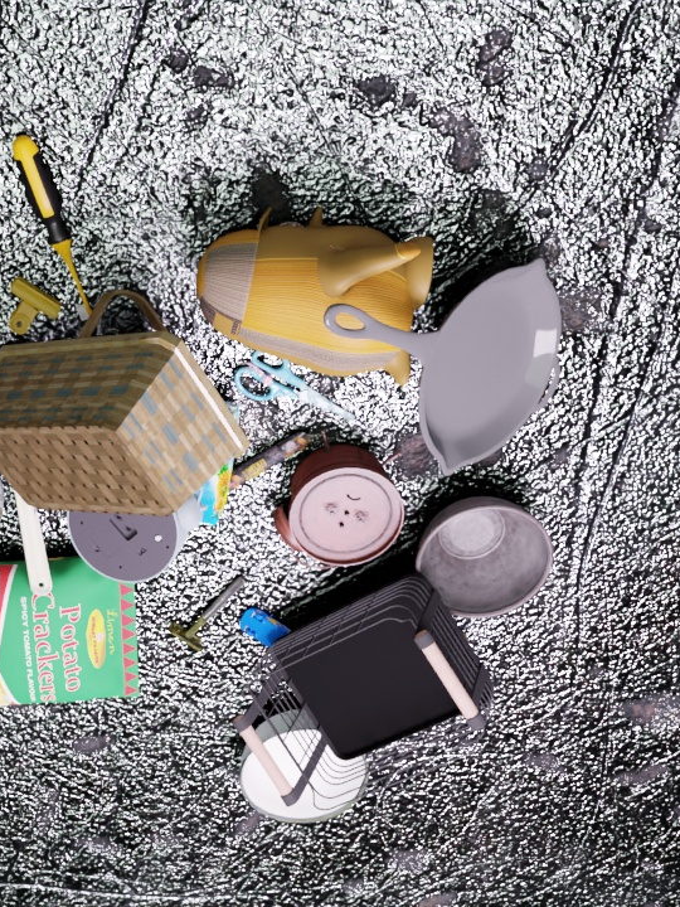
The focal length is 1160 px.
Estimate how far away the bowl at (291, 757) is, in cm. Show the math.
Edge pixels: (240, 765), (367, 765)
Real size across the view ≈ 15.4 cm
Apparent size = 367 - 240 = 127 px
Distance from the camera = focal length * real size / apparent size = 1160 * 15.4 / 127 = 140.7 cm
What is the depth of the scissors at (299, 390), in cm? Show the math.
Edge pixels: (233, 385), (355, 417)
Real size across the view ≈ 12.9 cm
Apparent size = sqrt((355 - 233)^2 + (417 - 385)^2) = 126 px
Distance from the camera = focal length * real size / apparent size = 1160 * 12.9 / 126 = 118.8 cm
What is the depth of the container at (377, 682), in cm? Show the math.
Edge pixels: (241, 784), (473, 652)
Real size across the view ≈ 27.9 cm
Apparent size = sqrt((473 - 241)^2 + (784 - 652)^2) = 267 px
Distance from the camera = focal length * real size / apparent size = 1160 * 27.9 / 267 = 121.2 cm
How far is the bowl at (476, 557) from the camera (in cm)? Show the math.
Edge pixels: (415, 560), (553, 560)
Real size across the view ≈ 14.9 cm
Apparent size = 553 - 415 = 138 px
Distance from the camera = focal length * real size / apparent size = 1160 * 14.9 / 138 = 125.2 cm
